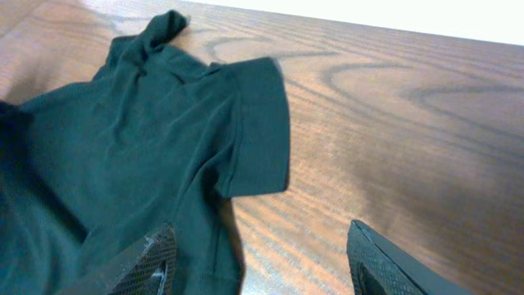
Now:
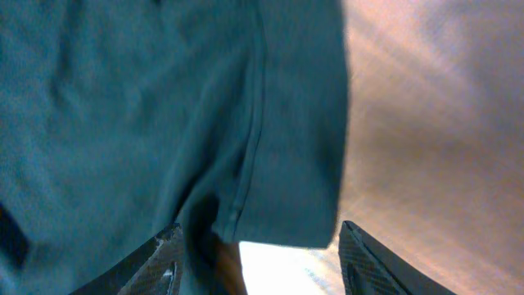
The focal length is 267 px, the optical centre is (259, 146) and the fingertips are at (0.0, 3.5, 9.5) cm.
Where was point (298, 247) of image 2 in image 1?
[267, 194]
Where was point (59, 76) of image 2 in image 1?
[120, 125]
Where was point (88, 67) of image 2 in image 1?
[138, 119]
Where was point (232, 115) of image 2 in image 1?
[225, 129]
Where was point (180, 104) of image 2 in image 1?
[196, 128]
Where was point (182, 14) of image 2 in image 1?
[197, 87]
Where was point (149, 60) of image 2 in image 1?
[176, 111]
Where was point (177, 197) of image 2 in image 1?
[192, 174]
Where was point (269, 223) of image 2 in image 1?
[249, 182]
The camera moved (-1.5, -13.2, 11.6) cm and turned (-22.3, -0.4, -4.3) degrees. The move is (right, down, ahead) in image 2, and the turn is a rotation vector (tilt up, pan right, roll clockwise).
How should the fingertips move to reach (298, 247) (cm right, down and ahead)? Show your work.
Same point in image 1: (267, 194)
Lens distortion: small
Corrected for the turn = (267, 194) rotated by (22.3, 0.4, 4.3) degrees = (269, 89)
Parallax in y = 89 - 247 = -158 px
Pixels from centre = 89 - 146 = -57 px
Depth = (focal length * move down - pixels from centre * move ahead) / parallax = (267 * (-13.2) - (-57) * 11.6) / (-158) = (-3524.4 - (-661.2)) / (-158) = -2863.2 / (-158) = 18.1 cm
Right of the camera = (x - centre x) * depth / focal length = (298 - 259) * 18.1 / 267 = 2.6 cm
Down from the camera = (y - centre y) * depth / focal length = (247 - 146) * 18.1 / 267 = 6.8 cm
From the fingertips = (right, down, depth) - fingertips = (2.6, 6.8, 18.1) - (0.0, 3.5, 9.5) = (2.6, 3.3, 8.6) cm
Would the fingertips close on that exact spot? no
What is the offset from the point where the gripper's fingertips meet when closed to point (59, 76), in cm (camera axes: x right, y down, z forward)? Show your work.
Same point in image 1: (120, 125)
Lens distortion: small
Corrected for the turn = (120, 125) rotated by (22.3, 0.4, 4.3) degrees = (112, -1)
Parallax in y = -1 - 76 = -77 px
Pixels from centre = -1 - 146 = -147 px
Depth = (focal length * move down - pixels from centre * move ahead) / parallax = (267 * (-13.2) - (-147) * 11.6) / (-77) = (-3524.4 - (-1705.2)) / (-77) = -1819.2 / (-77) = 23.6 cm
Right of the camera ~ -18.0 cm
Down from the camera ~ -6.2 cm
From the fingertips = (right, down, depth) - fingertips = (-18.0, -6.2, 23.6) - (0.0, 3.5, 9.5) = (-18.0, -9.7, 14.1) cm
Would the fingertips close on that exact spot? no
